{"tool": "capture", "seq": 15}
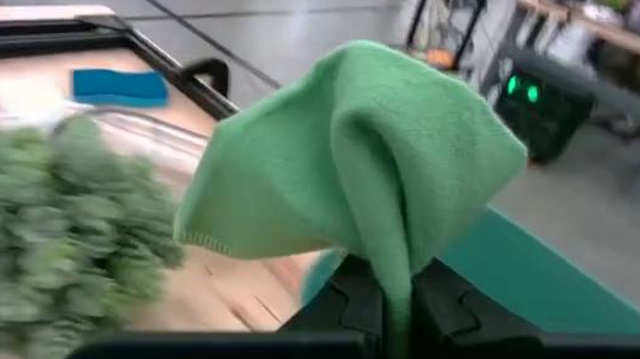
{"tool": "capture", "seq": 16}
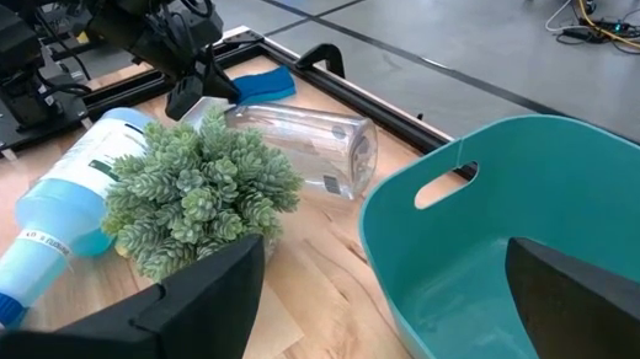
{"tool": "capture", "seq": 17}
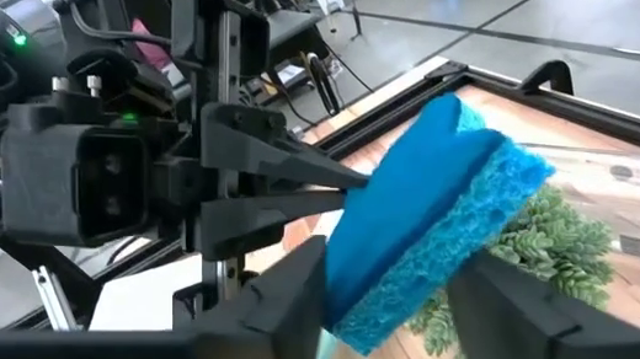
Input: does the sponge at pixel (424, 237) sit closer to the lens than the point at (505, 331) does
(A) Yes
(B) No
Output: (B) No
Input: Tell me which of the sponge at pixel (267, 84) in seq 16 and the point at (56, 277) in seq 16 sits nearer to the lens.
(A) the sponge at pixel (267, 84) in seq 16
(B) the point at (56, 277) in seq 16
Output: (B) the point at (56, 277) in seq 16
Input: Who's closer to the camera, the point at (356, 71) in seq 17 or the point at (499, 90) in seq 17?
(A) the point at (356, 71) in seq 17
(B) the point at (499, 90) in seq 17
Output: (B) the point at (499, 90) in seq 17
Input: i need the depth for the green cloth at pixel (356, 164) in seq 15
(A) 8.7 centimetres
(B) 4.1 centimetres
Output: (A) 8.7 centimetres
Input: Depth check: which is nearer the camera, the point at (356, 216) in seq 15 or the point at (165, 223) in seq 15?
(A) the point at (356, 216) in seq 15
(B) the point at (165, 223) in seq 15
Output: (A) the point at (356, 216) in seq 15
